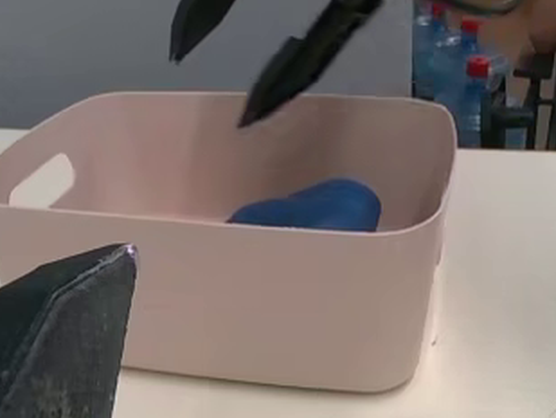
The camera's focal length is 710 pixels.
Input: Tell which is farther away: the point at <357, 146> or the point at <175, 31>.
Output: The point at <357, 146> is further.
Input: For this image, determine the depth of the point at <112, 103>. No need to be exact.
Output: I'd say 46cm.
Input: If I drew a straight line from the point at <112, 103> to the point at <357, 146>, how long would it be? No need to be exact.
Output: About 16cm.
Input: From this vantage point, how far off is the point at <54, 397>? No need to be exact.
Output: 7cm from the camera.
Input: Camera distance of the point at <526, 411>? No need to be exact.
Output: The camera is 32cm from the point at <526, 411>.
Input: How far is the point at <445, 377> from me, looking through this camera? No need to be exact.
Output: 34cm or so.
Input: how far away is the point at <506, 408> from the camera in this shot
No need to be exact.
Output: Depth: 32cm.
